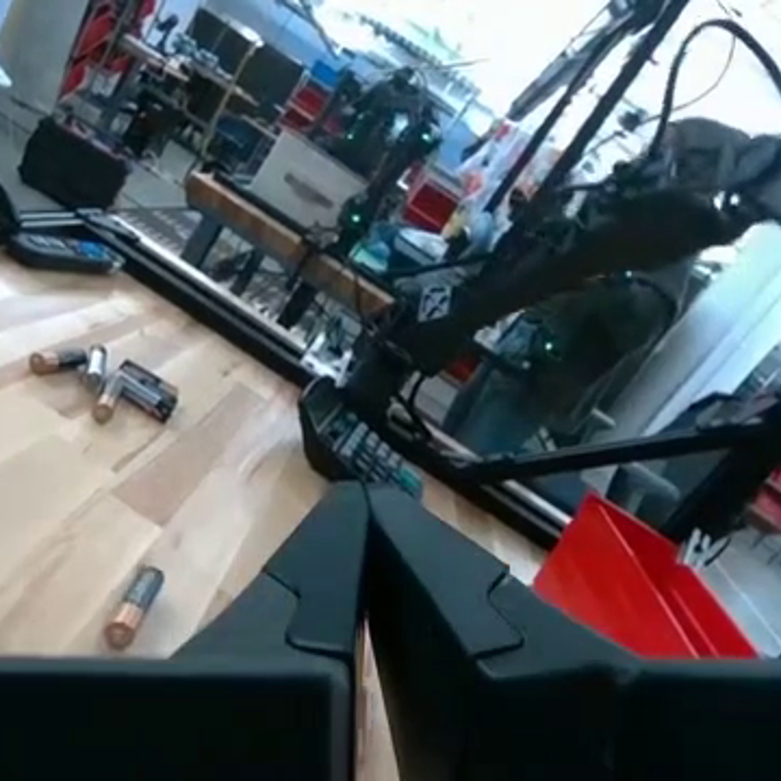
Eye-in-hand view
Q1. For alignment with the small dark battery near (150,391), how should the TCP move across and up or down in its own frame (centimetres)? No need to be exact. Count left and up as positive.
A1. [+13, -12]

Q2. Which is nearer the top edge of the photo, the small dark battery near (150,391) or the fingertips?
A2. the small dark battery near (150,391)

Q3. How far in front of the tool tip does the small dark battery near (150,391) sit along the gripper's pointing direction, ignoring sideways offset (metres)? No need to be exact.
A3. 0.41

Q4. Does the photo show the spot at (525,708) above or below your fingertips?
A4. below

